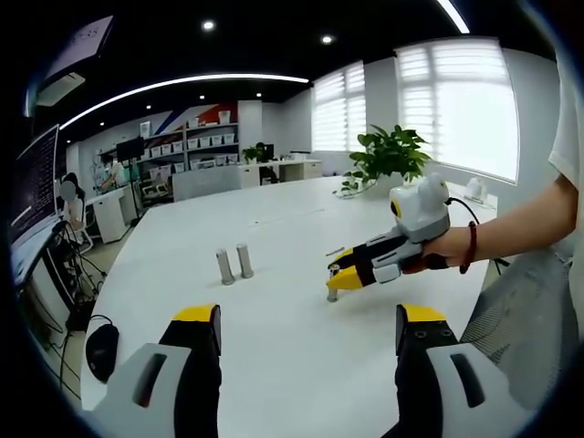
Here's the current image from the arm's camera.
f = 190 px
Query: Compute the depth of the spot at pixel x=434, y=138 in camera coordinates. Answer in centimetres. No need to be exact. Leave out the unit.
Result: 184
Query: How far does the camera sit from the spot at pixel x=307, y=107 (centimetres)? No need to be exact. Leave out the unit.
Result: 402
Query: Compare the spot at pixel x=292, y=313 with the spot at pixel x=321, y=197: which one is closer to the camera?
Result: spot at pixel x=292, y=313
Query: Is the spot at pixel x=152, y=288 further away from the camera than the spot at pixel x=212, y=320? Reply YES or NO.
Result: YES
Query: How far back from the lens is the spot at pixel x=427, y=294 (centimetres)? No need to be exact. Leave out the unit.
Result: 27
